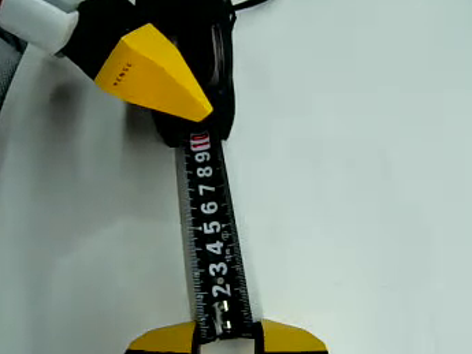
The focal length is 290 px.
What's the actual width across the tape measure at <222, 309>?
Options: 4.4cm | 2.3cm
2.3cm
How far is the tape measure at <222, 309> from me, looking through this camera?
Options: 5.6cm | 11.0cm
11.0cm
